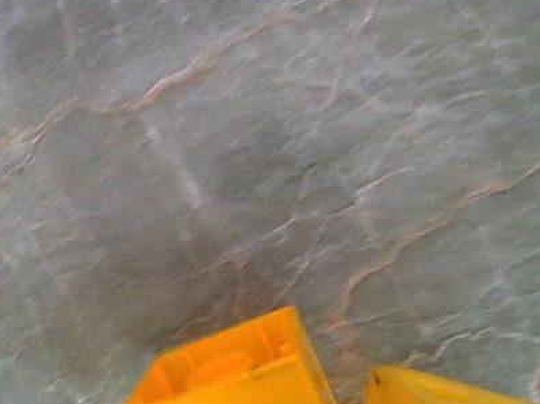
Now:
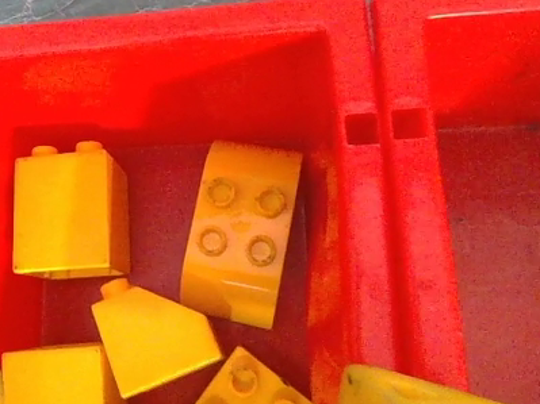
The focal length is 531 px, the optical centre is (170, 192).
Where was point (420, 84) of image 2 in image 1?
out of view
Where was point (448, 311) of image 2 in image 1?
out of view
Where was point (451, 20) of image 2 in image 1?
out of view
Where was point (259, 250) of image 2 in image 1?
out of view
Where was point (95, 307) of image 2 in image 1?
out of view
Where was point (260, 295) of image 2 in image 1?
out of view
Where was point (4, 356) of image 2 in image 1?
out of view
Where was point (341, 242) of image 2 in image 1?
out of view
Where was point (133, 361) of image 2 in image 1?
out of view
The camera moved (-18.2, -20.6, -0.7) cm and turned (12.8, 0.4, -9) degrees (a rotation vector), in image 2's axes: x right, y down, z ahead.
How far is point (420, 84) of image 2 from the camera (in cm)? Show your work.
In image 1: out of view, so can't triangulate
Depth by eye ≈ 11.4 cm
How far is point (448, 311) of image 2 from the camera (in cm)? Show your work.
In image 1: out of view, so can't triangulate
Depth by eye ≈ 10.4 cm
